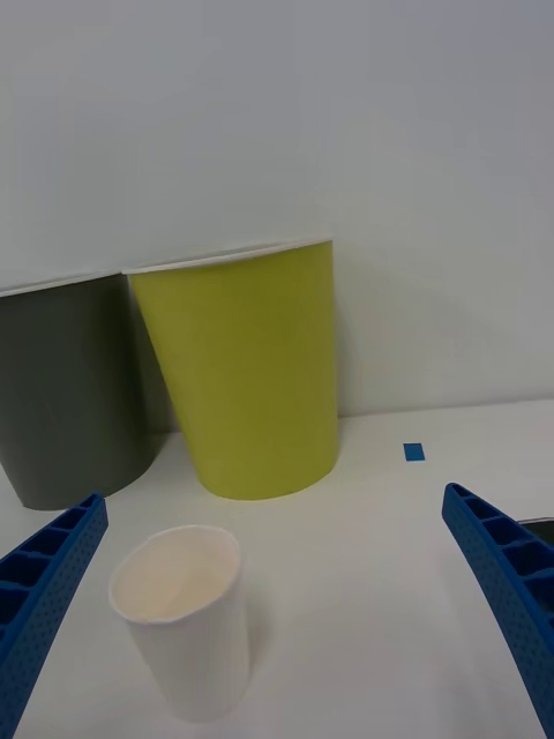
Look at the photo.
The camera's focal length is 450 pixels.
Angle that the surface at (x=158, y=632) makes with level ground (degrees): 81
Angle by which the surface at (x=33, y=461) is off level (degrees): 85
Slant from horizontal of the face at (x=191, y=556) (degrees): 75
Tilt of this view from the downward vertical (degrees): 73
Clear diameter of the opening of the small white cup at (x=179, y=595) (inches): 2.5
